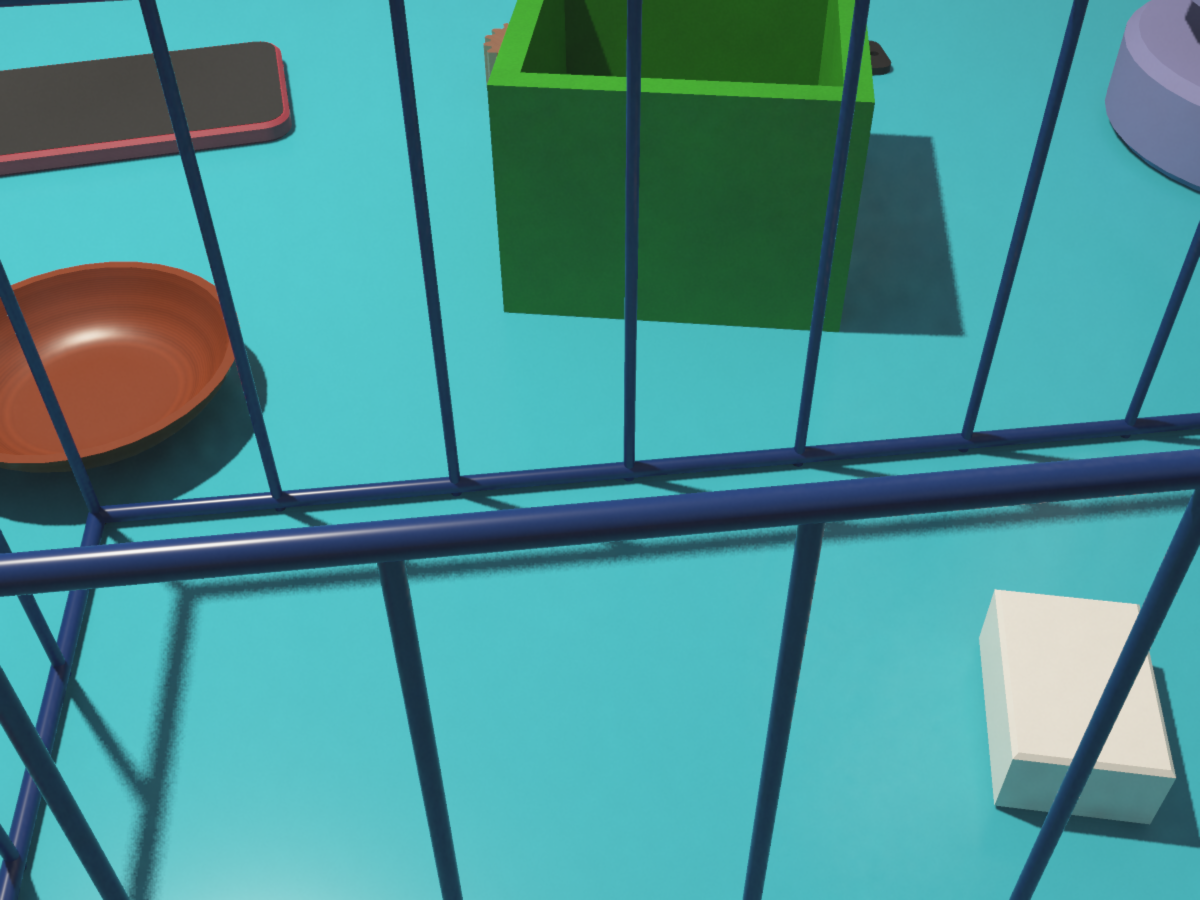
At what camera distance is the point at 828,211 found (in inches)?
11.46

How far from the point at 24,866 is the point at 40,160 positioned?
0.29 meters

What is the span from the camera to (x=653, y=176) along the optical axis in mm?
359

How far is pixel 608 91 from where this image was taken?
342 mm

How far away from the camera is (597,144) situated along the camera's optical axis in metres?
0.35

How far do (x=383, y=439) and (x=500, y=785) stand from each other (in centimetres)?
11.8

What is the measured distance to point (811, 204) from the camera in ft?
1.18

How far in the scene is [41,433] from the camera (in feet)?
1.16

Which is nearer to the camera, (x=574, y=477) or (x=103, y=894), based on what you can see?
(x=103, y=894)

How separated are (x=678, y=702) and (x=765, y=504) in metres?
0.16

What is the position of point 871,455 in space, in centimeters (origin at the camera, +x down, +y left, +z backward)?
(0.2, -7.5, -34.6)

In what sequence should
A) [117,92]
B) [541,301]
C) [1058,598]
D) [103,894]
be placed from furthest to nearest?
1. [117,92]
2. [541,301]
3. [1058,598]
4. [103,894]

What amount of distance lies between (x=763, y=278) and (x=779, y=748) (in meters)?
0.23

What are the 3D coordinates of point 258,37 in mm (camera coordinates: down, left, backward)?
(-177, 146, -539)

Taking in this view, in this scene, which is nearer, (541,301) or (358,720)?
(358,720)

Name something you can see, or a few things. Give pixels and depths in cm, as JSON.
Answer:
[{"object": "block", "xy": [1056, 701], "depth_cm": 26.6}]

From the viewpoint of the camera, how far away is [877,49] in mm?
520

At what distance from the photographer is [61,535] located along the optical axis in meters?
0.33
